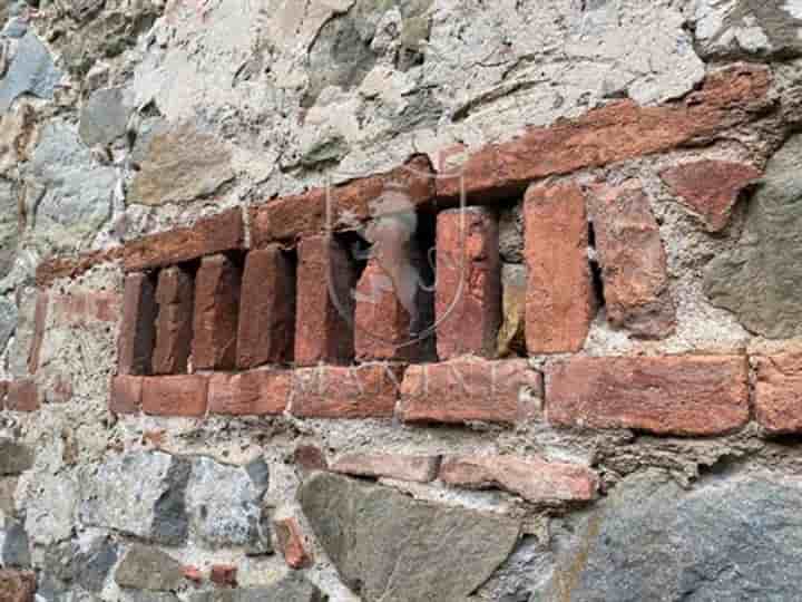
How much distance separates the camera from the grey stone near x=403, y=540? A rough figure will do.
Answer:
919 mm
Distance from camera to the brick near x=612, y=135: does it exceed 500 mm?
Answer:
yes
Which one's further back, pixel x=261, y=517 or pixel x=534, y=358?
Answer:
pixel x=261, y=517
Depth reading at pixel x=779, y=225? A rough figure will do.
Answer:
783 mm
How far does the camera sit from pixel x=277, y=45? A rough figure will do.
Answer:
1146 mm
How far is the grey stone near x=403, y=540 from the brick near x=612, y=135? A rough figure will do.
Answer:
349 mm
